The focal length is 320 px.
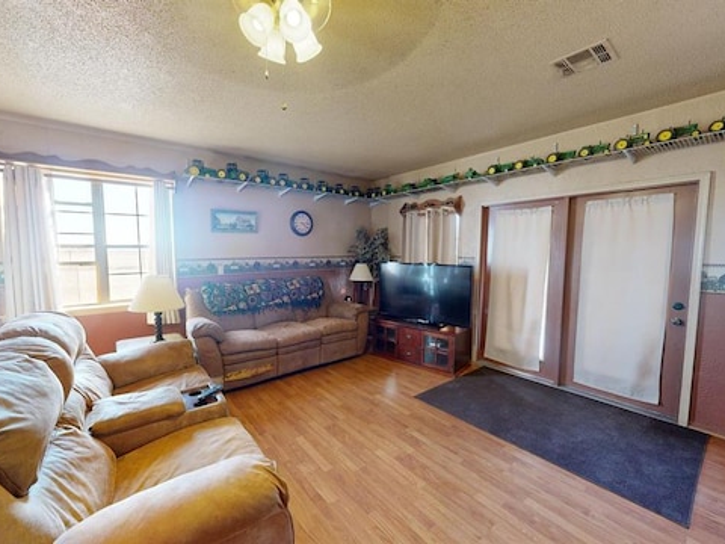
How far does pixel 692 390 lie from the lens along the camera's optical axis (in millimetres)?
2586

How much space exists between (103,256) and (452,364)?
147 inches

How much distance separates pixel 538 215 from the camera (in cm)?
340

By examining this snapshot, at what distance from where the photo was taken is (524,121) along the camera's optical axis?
112 inches

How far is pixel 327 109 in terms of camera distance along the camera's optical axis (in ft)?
8.16

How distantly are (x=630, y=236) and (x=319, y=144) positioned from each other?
9.55 ft

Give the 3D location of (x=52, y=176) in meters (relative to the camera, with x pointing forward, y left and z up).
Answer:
(2.67, 2.75, 0.84)

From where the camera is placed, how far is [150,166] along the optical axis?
10.3 feet

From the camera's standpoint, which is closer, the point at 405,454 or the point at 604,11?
the point at 604,11

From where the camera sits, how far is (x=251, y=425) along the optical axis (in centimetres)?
245

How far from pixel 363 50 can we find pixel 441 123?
4.60ft

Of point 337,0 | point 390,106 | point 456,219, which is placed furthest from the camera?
point 456,219

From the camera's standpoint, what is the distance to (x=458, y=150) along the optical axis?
360cm

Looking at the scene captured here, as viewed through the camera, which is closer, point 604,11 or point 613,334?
point 604,11

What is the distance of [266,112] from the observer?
2505 millimetres

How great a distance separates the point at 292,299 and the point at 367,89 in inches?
99.8

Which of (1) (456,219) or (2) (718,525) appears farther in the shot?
(1) (456,219)

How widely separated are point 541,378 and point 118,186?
15.3 ft

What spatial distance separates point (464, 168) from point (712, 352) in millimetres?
2631

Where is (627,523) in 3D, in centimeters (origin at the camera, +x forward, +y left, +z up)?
(170, -130, -125)

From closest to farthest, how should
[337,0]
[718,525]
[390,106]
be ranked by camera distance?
[337,0], [718,525], [390,106]

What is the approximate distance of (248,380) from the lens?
3.09m

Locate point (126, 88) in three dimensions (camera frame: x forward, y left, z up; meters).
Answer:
(2.05, 1.59, 1.22)
